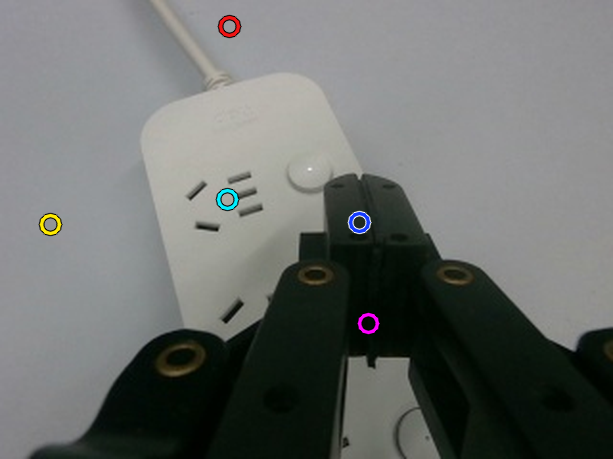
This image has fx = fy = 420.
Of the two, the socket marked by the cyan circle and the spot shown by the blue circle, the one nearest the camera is the spot shown by the blue circle.
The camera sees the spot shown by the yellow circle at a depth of 17.0 centimeters.
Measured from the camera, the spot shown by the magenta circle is 8.5 centimeters away.
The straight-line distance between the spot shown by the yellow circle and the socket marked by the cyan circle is 8.2 centimeters.
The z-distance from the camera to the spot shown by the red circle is 21.4 centimeters.
